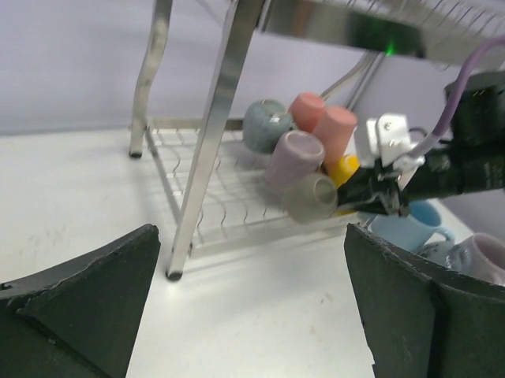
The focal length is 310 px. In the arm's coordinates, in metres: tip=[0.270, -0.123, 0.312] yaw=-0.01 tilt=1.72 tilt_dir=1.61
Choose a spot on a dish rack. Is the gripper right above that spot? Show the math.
Dish rack: at (225, 210)
Where the gripper would land: below the image
Offset right in the image: about 0.028 m
Offset up in the image: about 0.291 m
Image right, in the arm's axes = (cos(yaw), sin(yaw)) = (cos(-0.01), sin(-0.01)) = (1.000, -0.010)
Image up, in the arm's axes = (-sin(yaw), cos(yaw)) = (0.010, 1.000)
Move = offset right * image right + offset up * image up = 0.028 * (1.000, -0.010) + 0.291 * (0.010, 1.000) = (0.031, 0.291) m
Target = tip + move = (0.270, -0.123) + (0.031, 0.291) = (0.301, 0.168) m
Distance to move = sqrt(0.031^2 + 0.291^2) = 0.293 m
Lined up (within 0.02 m)? 0.293 >= 0.02, so no
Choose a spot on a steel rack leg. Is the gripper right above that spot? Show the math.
Steel rack leg: at (242, 16)
Where the gripper would land: below the image
Offset right in the image: about -0.027 m
Offset up in the image: about 0.143 m
Image right, in the arm's axes = (cos(yaw), sin(yaw)) = (cos(-0.01), sin(-0.01)) = (1.000, -0.010)
Image up, in the arm's axes = (-sin(yaw), cos(yaw)) = (0.010, 1.000)
Move = offset right * image right + offset up * image up = -0.027 * (1.000, -0.010) + 0.143 * (0.010, 1.000) = (-0.026, 0.143) m
Target = tip + move = (0.270, -0.123) + (-0.026, 0.143) = (0.244, 0.020) m
Distance to move = sqrt((-0.026)^2 + 0.143^2) = 0.145 m
Lined up (within 0.02 m)? 0.145 >= 0.02, so no
